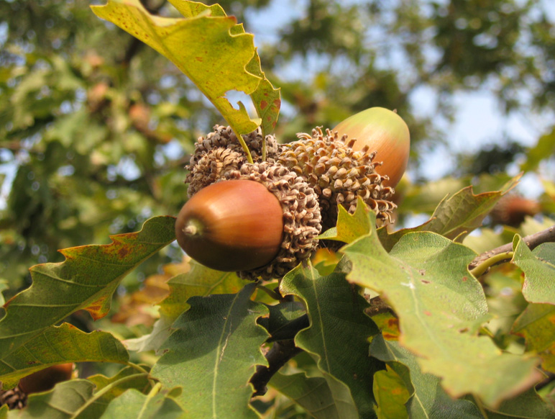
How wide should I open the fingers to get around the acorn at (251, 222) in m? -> 0.027 metres.
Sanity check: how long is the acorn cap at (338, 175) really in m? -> 0.033 metres.
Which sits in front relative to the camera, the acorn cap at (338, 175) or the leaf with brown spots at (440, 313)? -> The leaf with brown spots.
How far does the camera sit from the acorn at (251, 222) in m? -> 0.154 metres.
